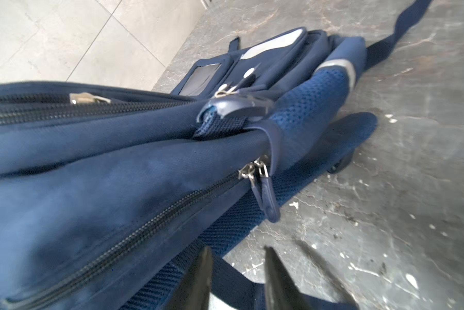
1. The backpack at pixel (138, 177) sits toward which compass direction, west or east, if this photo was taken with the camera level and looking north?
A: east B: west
B
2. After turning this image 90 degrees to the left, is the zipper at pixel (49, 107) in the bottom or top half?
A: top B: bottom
B
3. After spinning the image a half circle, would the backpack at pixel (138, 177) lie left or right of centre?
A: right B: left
A
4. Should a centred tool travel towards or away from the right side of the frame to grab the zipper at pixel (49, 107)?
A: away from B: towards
A
